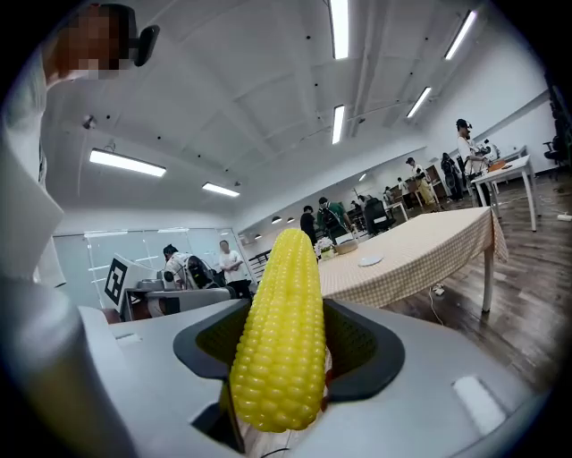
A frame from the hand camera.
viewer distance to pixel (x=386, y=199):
4.90 metres
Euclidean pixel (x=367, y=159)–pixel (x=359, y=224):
2.45 metres
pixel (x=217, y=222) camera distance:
4.18 metres
